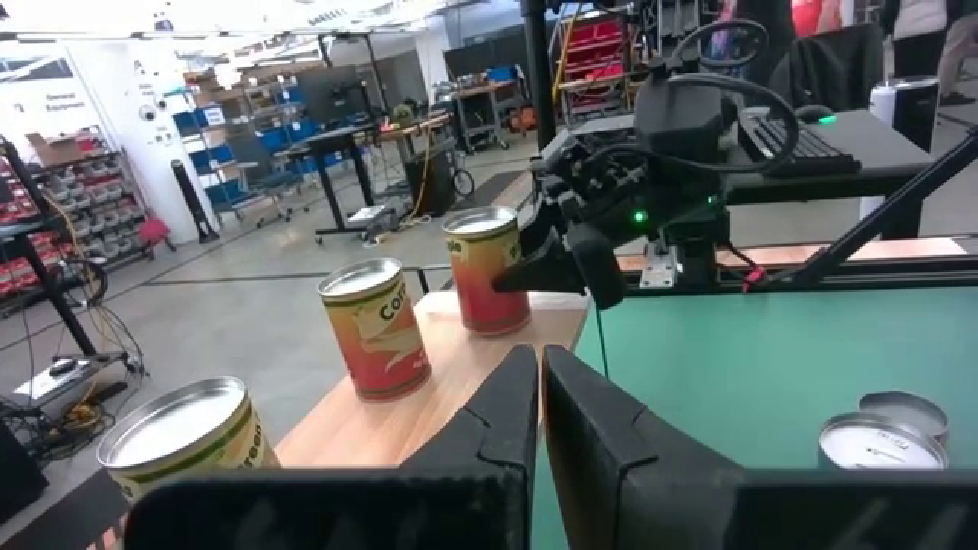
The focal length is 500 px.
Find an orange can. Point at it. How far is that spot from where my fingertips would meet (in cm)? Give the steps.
Where the fingertips would meet: pixel (539, 366), depth ≈ 11.0 cm
Orange can: pixel (480, 228), depth ≈ 42.2 cm
Forward = object depth − fingertip depth = 42.2 − 11.0 = 31.2 cm
Right of the fingertips ≈ -2.1 cm
Down from the fingertips ≈ -6.3 cm
Total distance = √(forward² + right² + down²) = √(31.2² + (-2.1)² + (-6.3)²) = 31.9 cm
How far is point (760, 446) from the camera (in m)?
0.460
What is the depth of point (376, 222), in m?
4.447
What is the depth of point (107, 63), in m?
4.651
